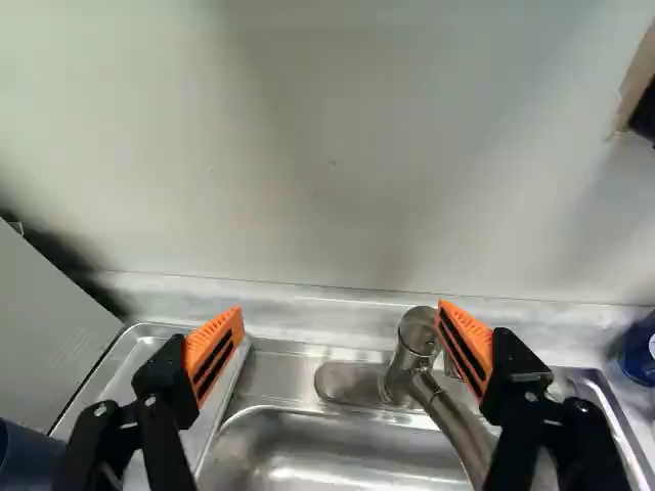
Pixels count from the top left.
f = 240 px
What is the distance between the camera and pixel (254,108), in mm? 222 mm.
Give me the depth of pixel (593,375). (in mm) 369 mm.
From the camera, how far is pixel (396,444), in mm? 399 mm.
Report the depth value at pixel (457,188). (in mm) 253 mm.
